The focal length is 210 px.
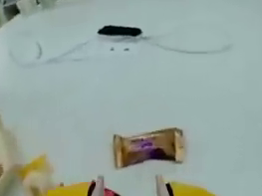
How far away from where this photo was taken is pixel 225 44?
0.40m

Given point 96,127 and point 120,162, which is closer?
point 120,162

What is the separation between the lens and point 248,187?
7.42 inches

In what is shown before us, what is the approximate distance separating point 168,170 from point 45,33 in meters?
0.58

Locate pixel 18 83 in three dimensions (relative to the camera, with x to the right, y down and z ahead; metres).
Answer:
(-0.248, -0.028, 0.418)

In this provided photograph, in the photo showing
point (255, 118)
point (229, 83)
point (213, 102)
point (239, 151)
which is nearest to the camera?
point (239, 151)

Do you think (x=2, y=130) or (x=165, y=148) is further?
(x=2, y=130)

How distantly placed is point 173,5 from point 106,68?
36.3 centimetres

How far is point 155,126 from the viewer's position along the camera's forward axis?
27.7cm

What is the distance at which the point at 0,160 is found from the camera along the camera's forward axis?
0.851 ft

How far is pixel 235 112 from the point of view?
0.27 metres

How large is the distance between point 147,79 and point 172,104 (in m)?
0.07

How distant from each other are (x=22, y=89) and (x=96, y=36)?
233 mm

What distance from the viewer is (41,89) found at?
0.39 metres

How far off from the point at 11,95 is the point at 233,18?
574mm

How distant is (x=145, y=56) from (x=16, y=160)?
299 millimetres

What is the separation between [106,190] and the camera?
0.21 meters

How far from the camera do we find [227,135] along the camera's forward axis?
0.24 meters

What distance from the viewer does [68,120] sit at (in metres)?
0.31

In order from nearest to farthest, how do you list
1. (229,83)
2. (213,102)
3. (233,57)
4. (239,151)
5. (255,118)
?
(239,151), (255,118), (213,102), (229,83), (233,57)

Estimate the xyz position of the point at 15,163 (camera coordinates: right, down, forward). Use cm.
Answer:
(-16.4, 9.6, 25.9)

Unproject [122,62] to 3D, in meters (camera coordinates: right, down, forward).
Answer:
(-0.016, -0.070, 0.407)

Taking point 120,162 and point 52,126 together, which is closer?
point 120,162
